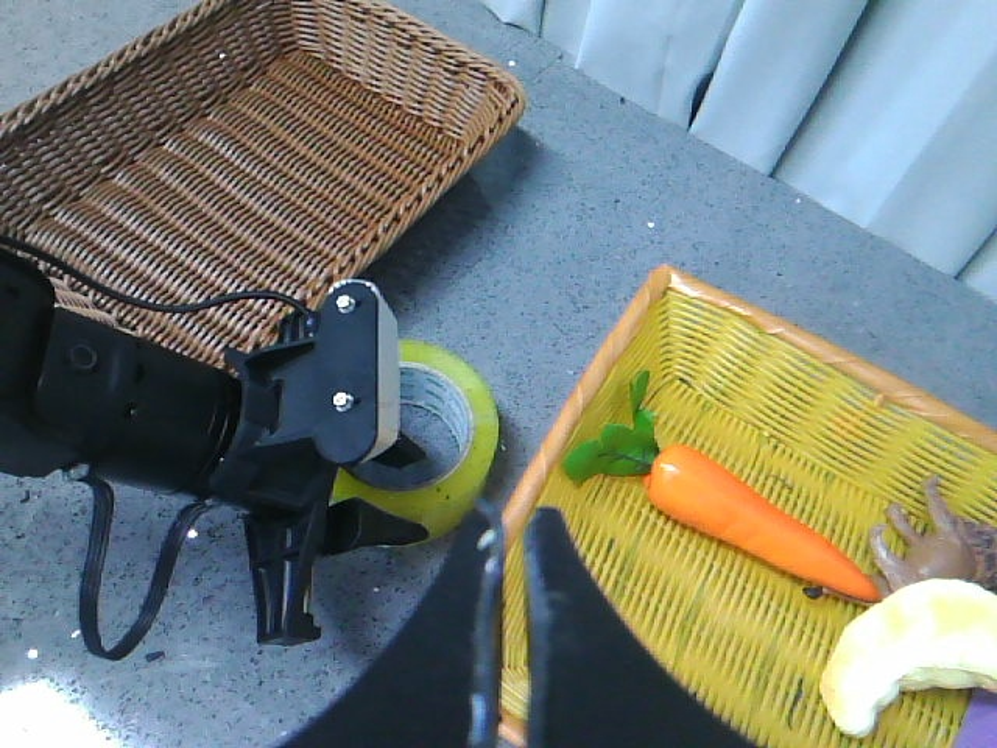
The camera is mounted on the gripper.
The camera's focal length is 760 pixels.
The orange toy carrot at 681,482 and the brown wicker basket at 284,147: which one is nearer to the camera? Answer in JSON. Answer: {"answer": "orange toy carrot"}
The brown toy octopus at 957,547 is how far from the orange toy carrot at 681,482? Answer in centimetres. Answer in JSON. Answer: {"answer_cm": 16}
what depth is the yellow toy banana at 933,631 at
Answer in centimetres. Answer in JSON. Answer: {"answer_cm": 39}
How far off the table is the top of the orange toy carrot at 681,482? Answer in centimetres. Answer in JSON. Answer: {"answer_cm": 5}
